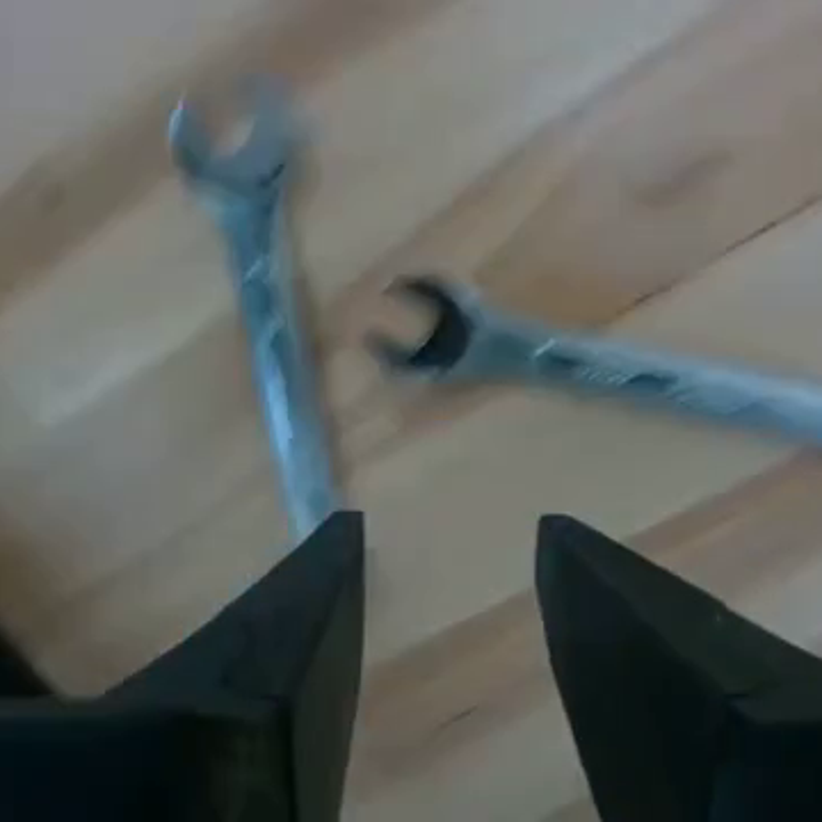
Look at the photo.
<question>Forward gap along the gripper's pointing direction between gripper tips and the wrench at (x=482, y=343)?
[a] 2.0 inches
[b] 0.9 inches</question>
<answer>a</answer>
